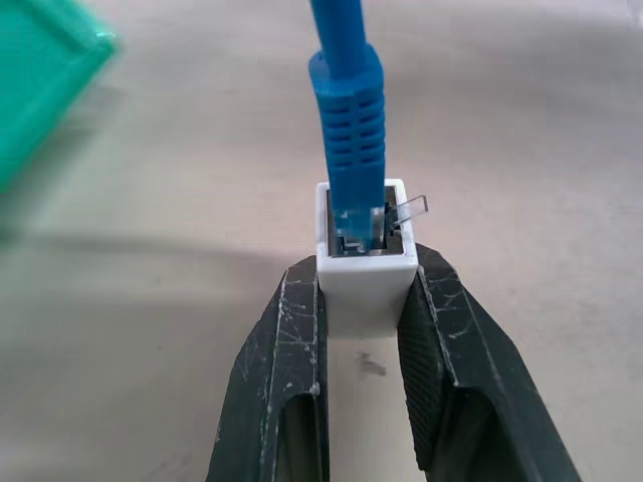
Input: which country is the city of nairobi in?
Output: kenya
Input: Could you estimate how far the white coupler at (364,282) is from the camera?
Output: ~7.5 cm.
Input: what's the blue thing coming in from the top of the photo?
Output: it's a network cable with a ribbed boot and a clear plastic plug.
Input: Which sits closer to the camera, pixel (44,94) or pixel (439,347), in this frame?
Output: Pixel (439,347).
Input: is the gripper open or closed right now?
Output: it's closed around something it's holding.
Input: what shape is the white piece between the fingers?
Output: it's boxy, with a squarish opening at the top.
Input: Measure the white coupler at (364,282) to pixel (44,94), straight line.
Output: ~11.8 cm.
